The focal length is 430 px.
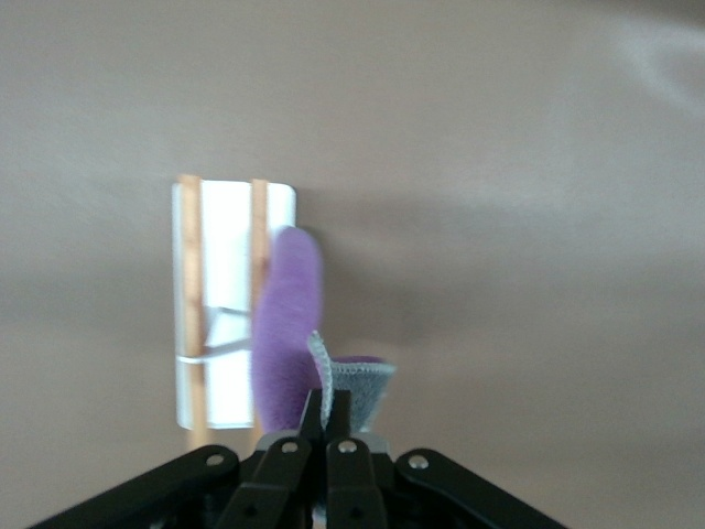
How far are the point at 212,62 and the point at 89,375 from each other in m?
0.310

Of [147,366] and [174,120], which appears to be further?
[147,366]

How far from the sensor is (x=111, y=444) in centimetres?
41.3

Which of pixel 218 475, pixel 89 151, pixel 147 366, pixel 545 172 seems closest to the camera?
pixel 218 475

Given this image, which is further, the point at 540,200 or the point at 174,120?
the point at 540,200

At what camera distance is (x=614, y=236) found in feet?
1.540

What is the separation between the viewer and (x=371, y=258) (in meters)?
0.428

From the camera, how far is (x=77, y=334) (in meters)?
0.392

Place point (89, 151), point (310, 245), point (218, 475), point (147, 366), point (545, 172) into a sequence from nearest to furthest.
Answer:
point (218, 475)
point (310, 245)
point (89, 151)
point (147, 366)
point (545, 172)

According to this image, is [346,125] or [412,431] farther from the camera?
[412,431]

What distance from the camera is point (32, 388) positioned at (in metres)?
0.393

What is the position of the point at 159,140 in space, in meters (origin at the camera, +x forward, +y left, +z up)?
(0.379, 0.176, 0.115)

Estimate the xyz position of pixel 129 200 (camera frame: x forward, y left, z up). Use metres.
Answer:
(0.382, 0.204, 0.062)

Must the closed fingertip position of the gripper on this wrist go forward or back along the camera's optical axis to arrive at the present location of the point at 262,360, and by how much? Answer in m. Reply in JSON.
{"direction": "forward", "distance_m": 0.020}

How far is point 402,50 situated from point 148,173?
0.858ft

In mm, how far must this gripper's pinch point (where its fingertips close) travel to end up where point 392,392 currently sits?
302

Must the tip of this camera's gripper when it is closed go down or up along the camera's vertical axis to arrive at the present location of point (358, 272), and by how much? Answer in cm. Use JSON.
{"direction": "up", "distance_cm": 5.9}

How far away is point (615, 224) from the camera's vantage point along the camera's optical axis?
1.534 feet

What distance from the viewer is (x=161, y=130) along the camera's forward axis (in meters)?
0.378

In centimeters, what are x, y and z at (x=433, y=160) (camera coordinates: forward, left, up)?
(42.3, -7.7, 10.8)

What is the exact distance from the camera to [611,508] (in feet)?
1.724

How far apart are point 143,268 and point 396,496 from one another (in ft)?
1.172

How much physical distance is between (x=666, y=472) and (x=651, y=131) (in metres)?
0.415

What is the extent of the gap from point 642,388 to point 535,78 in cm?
38.0

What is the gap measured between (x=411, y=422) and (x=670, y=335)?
0.327 m

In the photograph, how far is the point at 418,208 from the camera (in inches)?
16.84

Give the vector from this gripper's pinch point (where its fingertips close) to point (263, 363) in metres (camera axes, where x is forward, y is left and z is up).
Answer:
(0.019, 0.029, 0.022)
